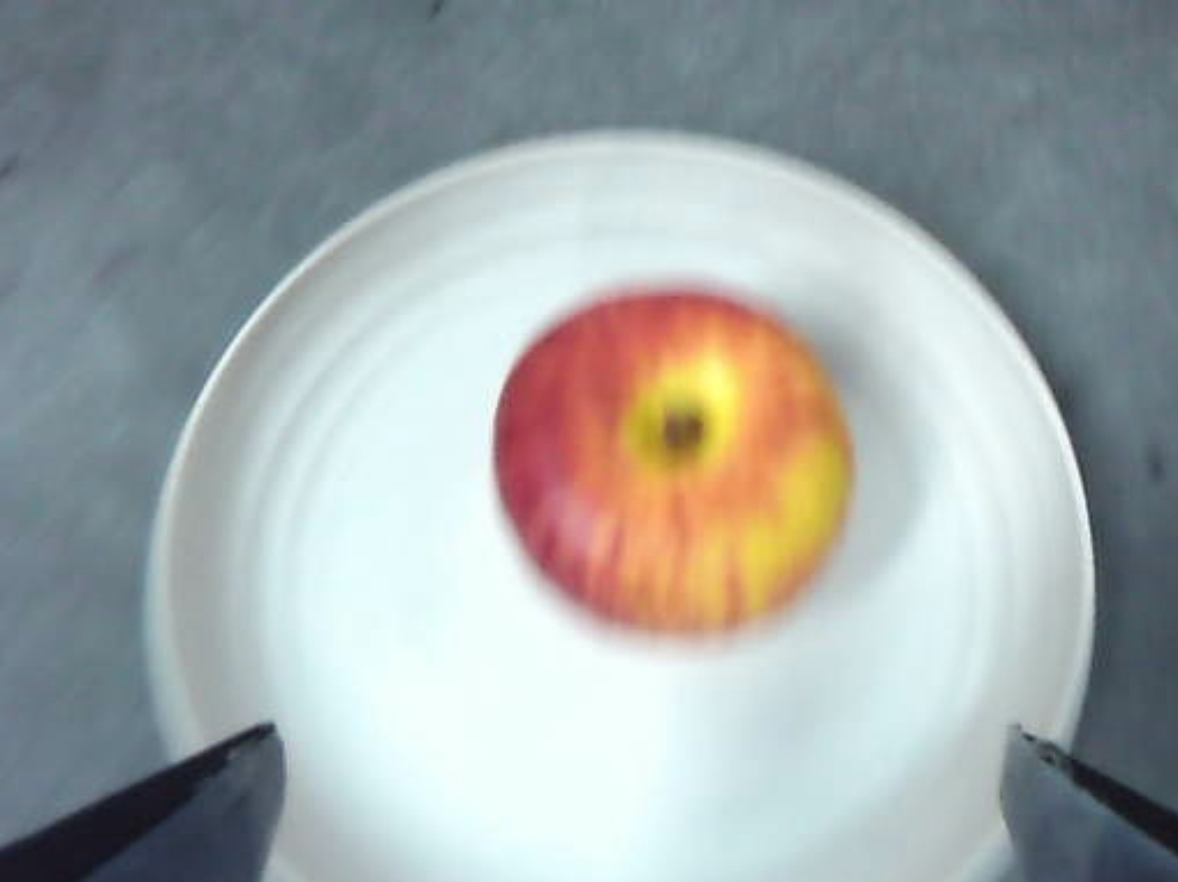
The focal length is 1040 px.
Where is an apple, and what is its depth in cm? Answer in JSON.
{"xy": [676, 457], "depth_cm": 18.5}
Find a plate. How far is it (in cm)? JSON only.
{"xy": [563, 832], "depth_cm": 23.7}
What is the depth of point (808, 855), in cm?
23.0
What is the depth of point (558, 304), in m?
0.256
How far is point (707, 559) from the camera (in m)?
0.183
